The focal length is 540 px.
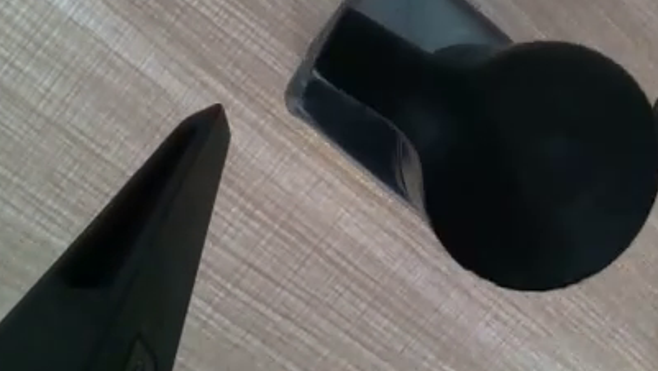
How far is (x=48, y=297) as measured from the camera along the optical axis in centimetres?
7.8

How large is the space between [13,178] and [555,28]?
18.8cm

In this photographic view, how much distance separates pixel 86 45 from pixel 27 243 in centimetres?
6.7

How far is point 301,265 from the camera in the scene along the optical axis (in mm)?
193

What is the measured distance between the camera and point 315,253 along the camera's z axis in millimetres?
193

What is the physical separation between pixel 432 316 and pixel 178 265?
0.414ft

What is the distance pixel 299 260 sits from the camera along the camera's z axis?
193 mm

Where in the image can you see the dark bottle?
(535,166)

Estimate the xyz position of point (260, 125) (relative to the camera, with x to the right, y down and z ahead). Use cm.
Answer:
(-2.2, -2.0, 18.3)

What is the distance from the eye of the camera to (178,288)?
0.098 metres

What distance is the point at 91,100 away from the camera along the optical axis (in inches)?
7.04

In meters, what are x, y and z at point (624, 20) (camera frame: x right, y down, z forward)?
(0.109, -0.061, 0.182)

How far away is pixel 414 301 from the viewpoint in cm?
19.9

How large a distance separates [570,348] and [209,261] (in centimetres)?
14.2

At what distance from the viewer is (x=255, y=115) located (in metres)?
0.182
